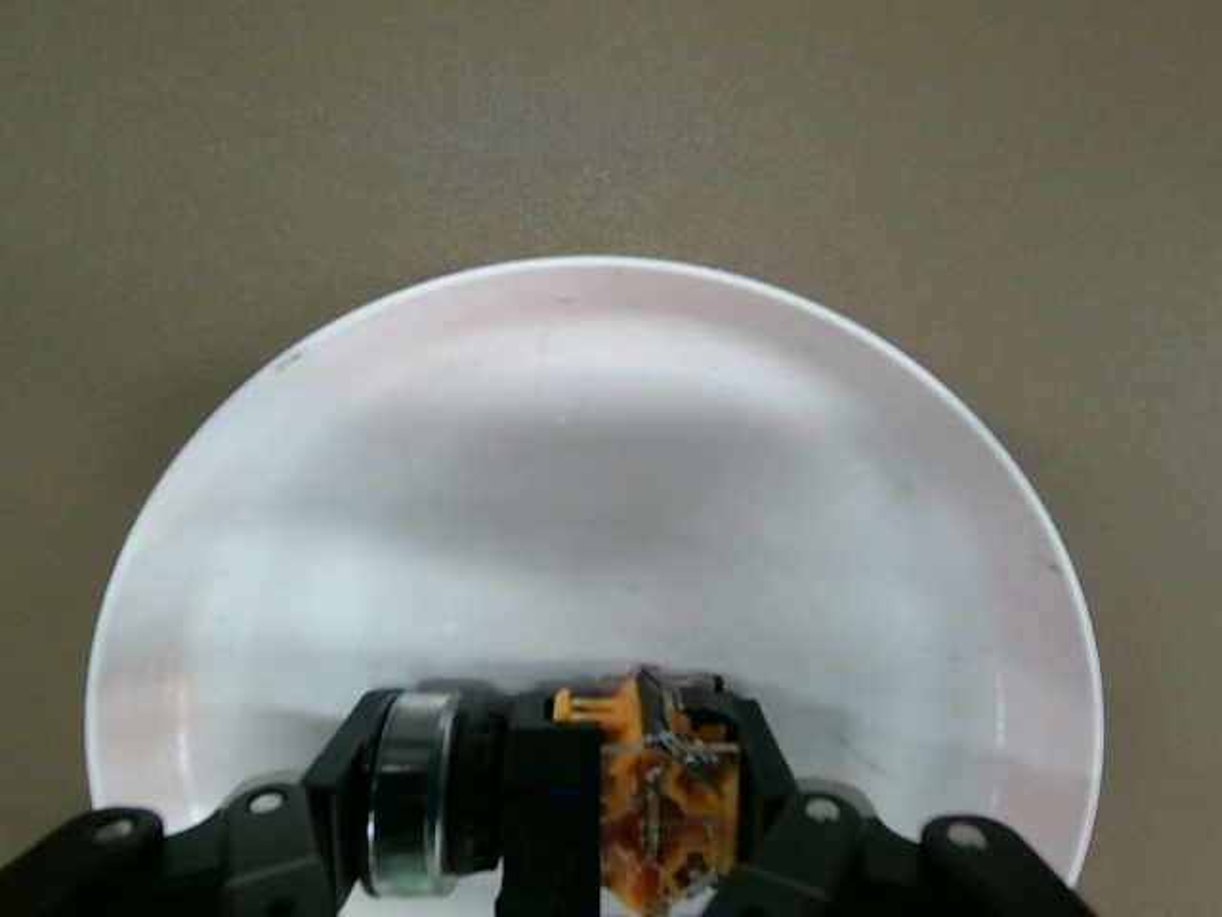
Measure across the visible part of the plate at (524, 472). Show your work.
Real size ≈ 16.3 cm
Opposite edges: (133, 528), (1075, 582)
Size in the image = √((1075 - 133)² + (582 - 528)²) = 944 px
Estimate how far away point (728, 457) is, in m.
0.142
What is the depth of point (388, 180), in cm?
13.7
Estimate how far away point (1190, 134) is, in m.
0.137
